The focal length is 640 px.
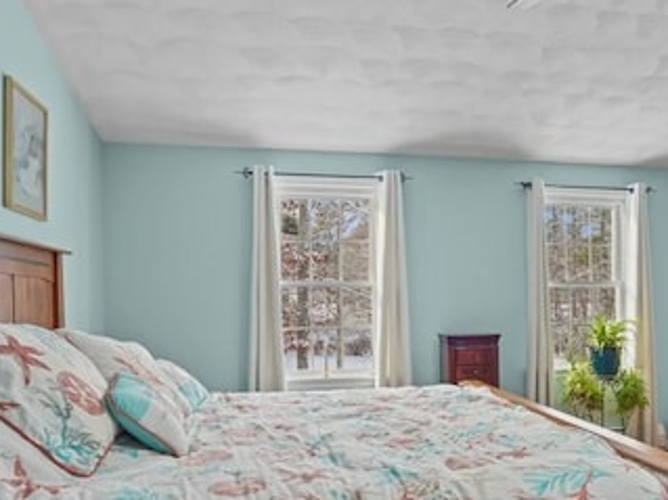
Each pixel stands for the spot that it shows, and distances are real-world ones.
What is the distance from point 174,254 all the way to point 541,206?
268 cm

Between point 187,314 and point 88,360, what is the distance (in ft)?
8.07

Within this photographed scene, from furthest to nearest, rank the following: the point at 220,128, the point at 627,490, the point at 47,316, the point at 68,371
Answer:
the point at 220,128 → the point at 47,316 → the point at 68,371 → the point at 627,490

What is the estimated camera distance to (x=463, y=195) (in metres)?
4.85

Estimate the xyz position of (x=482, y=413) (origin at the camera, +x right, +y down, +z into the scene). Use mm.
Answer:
(582, 639, 2415)

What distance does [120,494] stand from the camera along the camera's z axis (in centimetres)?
144

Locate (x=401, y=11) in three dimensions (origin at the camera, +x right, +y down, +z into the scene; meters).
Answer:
(0.36, -1.20, 3.39)

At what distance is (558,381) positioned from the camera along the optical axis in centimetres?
483

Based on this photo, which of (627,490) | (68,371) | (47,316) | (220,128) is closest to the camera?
(627,490)

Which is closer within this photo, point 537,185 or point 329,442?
point 329,442

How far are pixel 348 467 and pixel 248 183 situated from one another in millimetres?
3280

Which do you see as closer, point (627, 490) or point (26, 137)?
point (627, 490)

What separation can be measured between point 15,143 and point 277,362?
2109 mm

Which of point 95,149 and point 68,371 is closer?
point 68,371

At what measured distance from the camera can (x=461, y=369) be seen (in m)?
4.40

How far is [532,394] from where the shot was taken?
15.1 ft

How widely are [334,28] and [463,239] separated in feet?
6.34

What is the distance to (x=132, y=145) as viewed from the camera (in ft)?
15.6

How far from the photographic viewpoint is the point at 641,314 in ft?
15.6

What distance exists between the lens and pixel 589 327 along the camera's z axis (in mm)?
4964

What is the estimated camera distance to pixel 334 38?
11.8 ft

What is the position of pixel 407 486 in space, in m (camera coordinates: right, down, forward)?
(0.17, 0.56, 1.47)

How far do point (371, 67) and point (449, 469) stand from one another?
2751 millimetres
